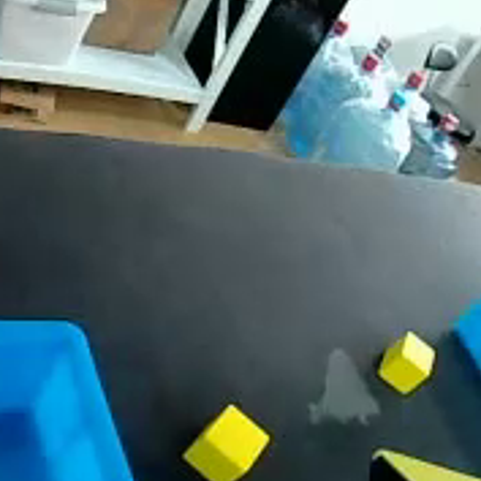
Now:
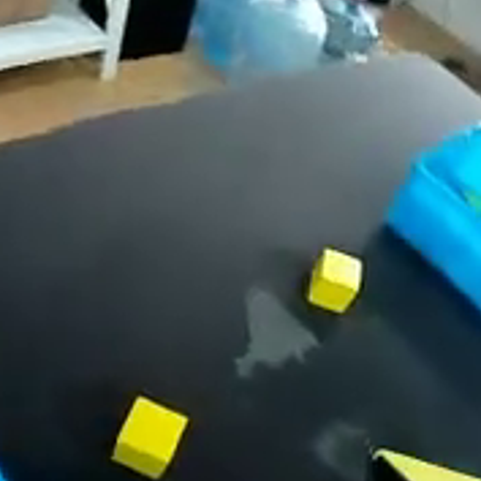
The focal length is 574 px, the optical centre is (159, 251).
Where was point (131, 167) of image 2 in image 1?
[248, 203]
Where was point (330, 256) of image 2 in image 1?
[411, 339]
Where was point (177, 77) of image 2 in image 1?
[256, 152]
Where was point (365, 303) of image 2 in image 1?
[428, 391]
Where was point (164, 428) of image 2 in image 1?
[248, 440]
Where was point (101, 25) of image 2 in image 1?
[201, 80]
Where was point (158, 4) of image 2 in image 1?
[259, 79]
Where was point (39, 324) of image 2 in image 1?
[141, 313]
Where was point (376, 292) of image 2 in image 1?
[437, 385]
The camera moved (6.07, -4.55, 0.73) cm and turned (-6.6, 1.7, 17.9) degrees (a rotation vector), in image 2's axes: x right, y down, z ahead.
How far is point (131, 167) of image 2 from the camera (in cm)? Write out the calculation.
In image 1: (248, 203)
Lens distortion: small
With the camera's turn undone = (248, 203) rotated by (6.6, -1.7, -17.9) degrees = (203, 114)
Disparity in x = 203 − 131 = 72 px
Pixels from centre = 203 − 159 = 44 px
Depth = (focal length × move right − pixels from centre × move ahead) / disparity = (574 × 6.07 − 44 × 0.73) / 72 = (3484.18 − 32.12) / 72 = 3452.06 / 72 = 47.9 cm
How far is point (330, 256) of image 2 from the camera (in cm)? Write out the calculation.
In image 1: (411, 339)
Lens distortion: too large to triangulate
Depth ≈ 41.0 cm
